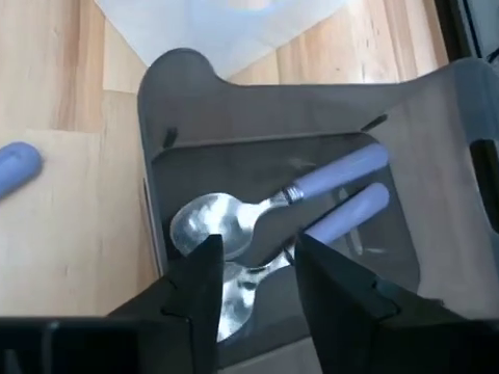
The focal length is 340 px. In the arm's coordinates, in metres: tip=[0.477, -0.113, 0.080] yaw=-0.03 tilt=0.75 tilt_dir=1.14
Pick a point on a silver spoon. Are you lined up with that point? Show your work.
Silver spoon: pixel (214, 214)
Spot straight below the gripper: (198, 267)
Offset right in the picture ~ 0.002 m
Offset up in the picture ~ 0.025 m
Picture right, in the arm's axes = (cos(yaw), sin(yaw)) = (cos(-0.03), sin(-0.03)) = (1.000, -0.030)
Picture up, in the arm's axes = (-sin(yaw), cos(yaw)) = (0.030, 1.000)
Move = offset right * picture right + offset up * picture up = 0.002 * (1.000, -0.030) + 0.025 * (0.030, 1.000) = (0.003, 0.025) m
New position = tip + move = (0.477, -0.113) + (0.003, 0.025) = (0.480, -0.088) m
Distance to move = sqrt(0.003**2 + 0.025**2) = 0.025 m
Lined up (within 0.02 m)? 0.025 >= 0.02, so no
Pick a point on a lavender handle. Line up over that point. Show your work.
Lavender handle: pixel (364, 161)
Spot straight below the gripper: (198, 267)
Offset right in the picture ~ 0.110 m
Offset up in the picture ~ 0.073 m
Picture right, in the arm's axes = (cos(yaw), sin(yaw)) = (cos(-0.03), sin(-0.03)) = (1.000, -0.030)
Picture up, in the arm's axes = (-sin(yaw), cos(yaw)) = (0.030, 1.000)
Move = offset right * picture right + offset up * picture up = 0.110 * (1.000, -0.030) + 0.073 * (0.030, 1.000) = (0.112, 0.070) m
New position = tip + move = (0.477, -0.113) + (0.112, 0.070) = (0.589, -0.043) m
Distance to move = sqrt(0.112**2 + 0.070**2) = 0.132 m
Lined up already (within 0.02 m)? 0.132 >= 0.02, so no
